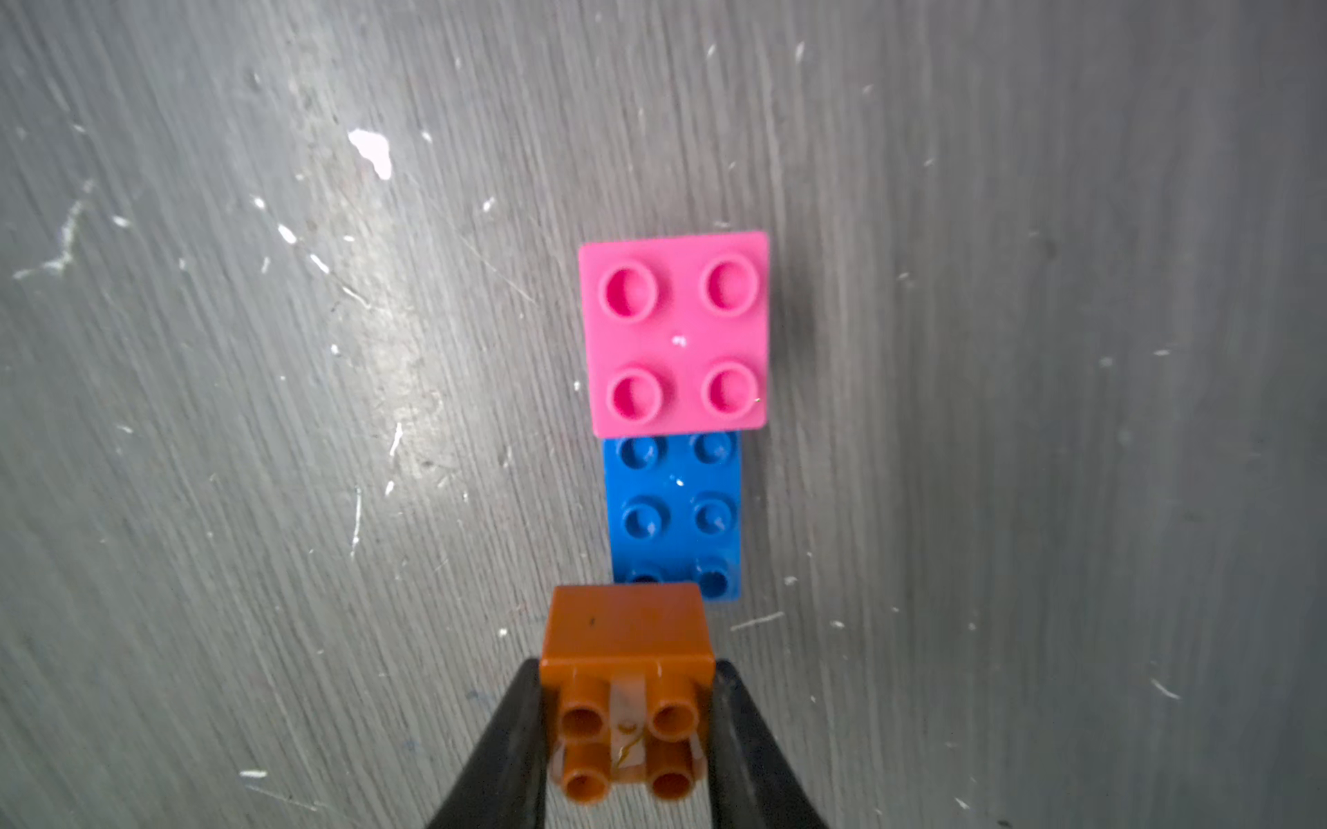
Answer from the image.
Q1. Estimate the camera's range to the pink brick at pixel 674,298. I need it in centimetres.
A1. Somewhere near 7.8 cm.

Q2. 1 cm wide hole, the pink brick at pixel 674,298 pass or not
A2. No.

